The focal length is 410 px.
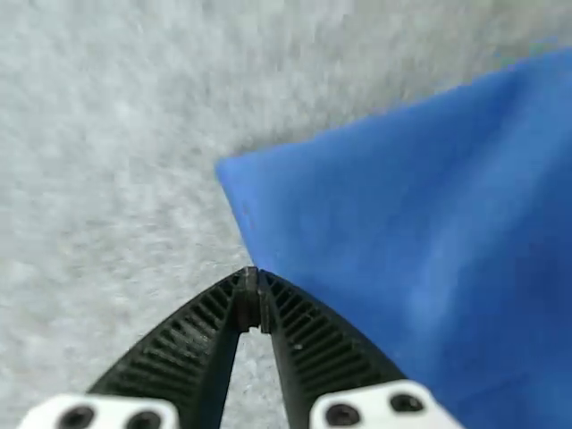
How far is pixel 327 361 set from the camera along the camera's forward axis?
0.088m

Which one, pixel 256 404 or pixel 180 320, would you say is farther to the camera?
pixel 256 404

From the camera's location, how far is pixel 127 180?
16.0 cm

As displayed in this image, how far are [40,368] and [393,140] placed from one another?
17.2cm

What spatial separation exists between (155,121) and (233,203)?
4.4cm

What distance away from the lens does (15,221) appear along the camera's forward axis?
165 millimetres

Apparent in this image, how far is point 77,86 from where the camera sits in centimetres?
15.7

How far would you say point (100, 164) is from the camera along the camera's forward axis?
0.160 metres

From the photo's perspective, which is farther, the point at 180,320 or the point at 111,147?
the point at 111,147

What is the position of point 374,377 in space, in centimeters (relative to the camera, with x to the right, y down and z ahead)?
(2.0, 3.4, 8.3)

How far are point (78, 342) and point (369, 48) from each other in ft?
0.541

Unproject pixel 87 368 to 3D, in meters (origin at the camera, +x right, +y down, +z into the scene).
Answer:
(-0.080, 0.067, 0.173)

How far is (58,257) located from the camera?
166 millimetres

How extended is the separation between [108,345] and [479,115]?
16.9 centimetres

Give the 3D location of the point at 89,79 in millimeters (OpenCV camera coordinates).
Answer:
(-71, -50, 156)

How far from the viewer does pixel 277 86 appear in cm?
15.2

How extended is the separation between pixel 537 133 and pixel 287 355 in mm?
116

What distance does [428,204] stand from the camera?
14.7 cm

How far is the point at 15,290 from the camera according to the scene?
169mm

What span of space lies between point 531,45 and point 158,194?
5.80 inches
